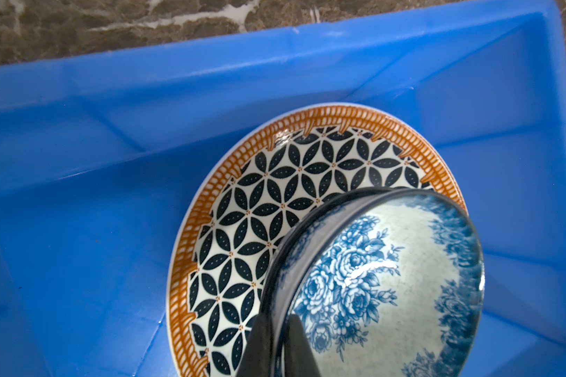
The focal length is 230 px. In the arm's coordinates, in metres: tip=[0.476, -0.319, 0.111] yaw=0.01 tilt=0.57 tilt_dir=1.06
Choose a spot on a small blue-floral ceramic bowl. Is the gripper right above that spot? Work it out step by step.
Small blue-floral ceramic bowl: pixel (379, 284)
Going straight down, the gripper lands at: (245, 282)
Gap right in the image: about 0.075 m
Gap up in the image: about 0.002 m
Image right, in the arm's axes = (cos(yaw), sin(yaw)) = (cos(0.01), sin(0.01)) = (1.000, 0.010)
Image up, in the arm's axes = (-sin(yaw), cos(yaw)) = (-0.010, 1.000)
Move = gap right * image right + gap up * image up = 0.075 * (1.000, 0.010) + 0.002 * (-0.010, 1.000) = (0.075, 0.003) m
Goal = tip + move = (0.476, -0.319) + (0.075, 0.003) = (0.551, -0.316) m
Distance to move = sqrt(0.075^2 + 0.003^2) = 0.075 m
Lined up (within 0.02 m)? 0.075 >= 0.02, so no
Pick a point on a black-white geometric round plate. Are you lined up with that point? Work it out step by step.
Black-white geometric round plate: pixel (252, 223)
Going straight down, the gripper lands at: (245, 282)
Gap right in the image: about 0.004 m
Gap up in the image: about 0.036 m
Image right, in the arm's axes = (cos(yaw), sin(yaw)) = (cos(0.01), sin(0.01)) = (1.000, 0.010)
Image up, in the arm's axes = (-sin(yaw), cos(yaw)) = (-0.010, 1.000)
Move = gap right * image right + gap up * image up = 0.004 * (1.000, 0.010) + 0.036 * (-0.010, 1.000) = (0.004, 0.036) m
Goal = tip + move = (0.476, -0.319) + (0.004, 0.036) = (0.480, -0.283) m
Distance to move = sqrt(0.004^2 + 0.036^2) = 0.036 m
Lined up (within 0.02 m)? 0.036 >= 0.02, so no
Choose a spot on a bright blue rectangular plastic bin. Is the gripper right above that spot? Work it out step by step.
Bright blue rectangular plastic bin: pixel (53, 169)
Going straight down, the gripper lands at: (245, 282)
Gap right in the image: about -0.104 m
Gap up in the image: about 0.066 m
Image right, in the arm's axes = (cos(yaw), sin(yaw)) = (cos(0.01), sin(0.01)) = (1.000, 0.010)
Image up, in the arm's axes = (-sin(yaw), cos(yaw)) = (-0.010, 1.000)
Move = gap right * image right + gap up * image up = -0.104 * (1.000, 0.010) + 0.066 * (-0.010, 1.000) = (-0.105, 0.065) m
Goal = tip + move = (0.476, -0.319) + (-0.105, 0.065) = (0.371, -0.254) m
Distance to move = sqrt((-0.105)^2 + 0.065^2) = 0.123 m
Lined up (within 0.02 m)? 0.123 >= 0.02, so no
